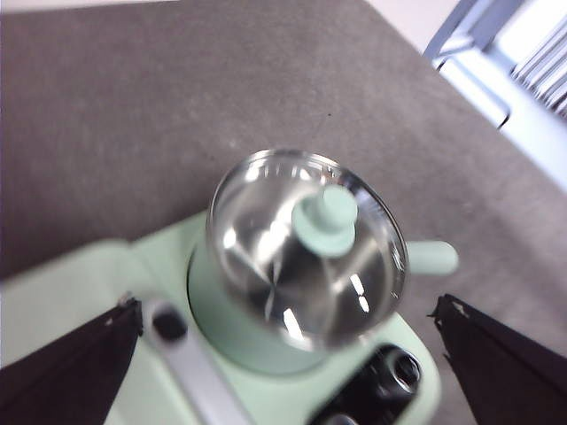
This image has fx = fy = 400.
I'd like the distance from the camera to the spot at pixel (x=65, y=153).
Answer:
approximately 421 millimeters
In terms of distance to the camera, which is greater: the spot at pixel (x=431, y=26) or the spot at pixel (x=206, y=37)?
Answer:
the spot at pixel (x=431, y=26)
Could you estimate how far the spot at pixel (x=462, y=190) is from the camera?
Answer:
approximately 646 millimeters
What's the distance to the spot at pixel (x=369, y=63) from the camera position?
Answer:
approximately 761 millimeters
